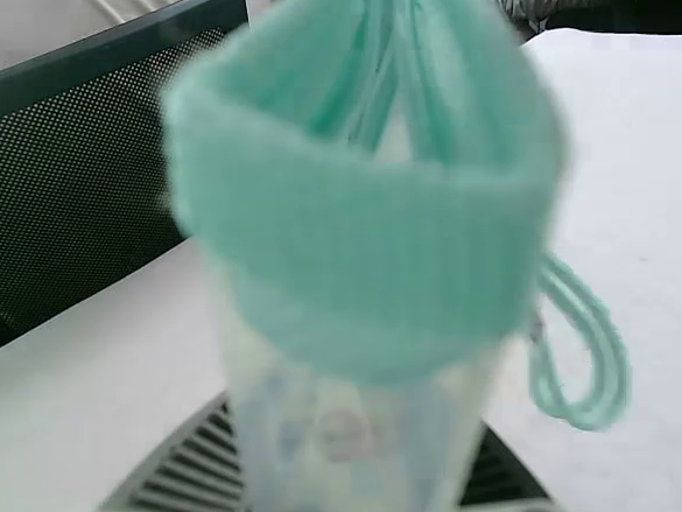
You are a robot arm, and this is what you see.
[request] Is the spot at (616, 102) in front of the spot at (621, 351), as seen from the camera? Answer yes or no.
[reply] No
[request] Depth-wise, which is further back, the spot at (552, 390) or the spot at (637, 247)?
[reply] The spot at (637, 247), it's more distant.
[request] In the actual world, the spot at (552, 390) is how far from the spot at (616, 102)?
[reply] My estimate is 30.3 cm.
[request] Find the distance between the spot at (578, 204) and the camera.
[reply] Maybe 35.3 cm.
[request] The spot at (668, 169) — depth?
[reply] Estimated at 34.8 cm.
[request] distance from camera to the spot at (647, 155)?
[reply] Roughly 36.8 cm.
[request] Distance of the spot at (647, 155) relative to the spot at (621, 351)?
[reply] Approximately 18.6 cm.
